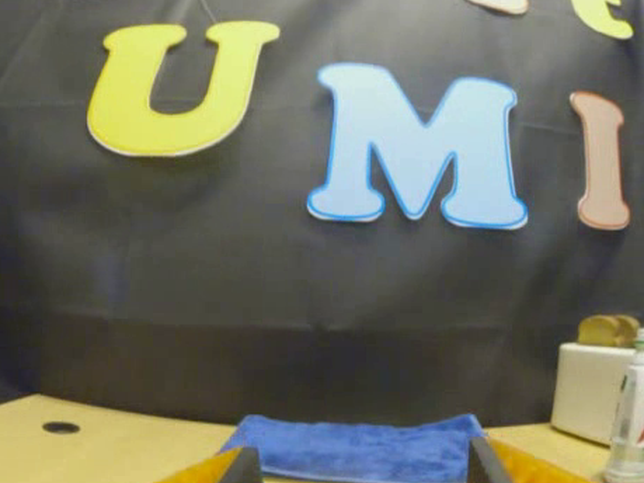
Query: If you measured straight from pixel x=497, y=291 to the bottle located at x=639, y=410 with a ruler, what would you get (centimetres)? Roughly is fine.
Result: 36 cm.
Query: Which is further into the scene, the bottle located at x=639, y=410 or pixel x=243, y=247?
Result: Pixel x=243, y=247.
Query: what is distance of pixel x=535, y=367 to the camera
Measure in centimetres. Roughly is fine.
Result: 68 cm.
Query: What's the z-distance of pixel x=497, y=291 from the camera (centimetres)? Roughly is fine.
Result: 70 cm.
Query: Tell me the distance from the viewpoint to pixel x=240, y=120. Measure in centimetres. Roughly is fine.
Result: 75 cm.
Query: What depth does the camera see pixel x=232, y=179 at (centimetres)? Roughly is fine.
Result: 73 cm.
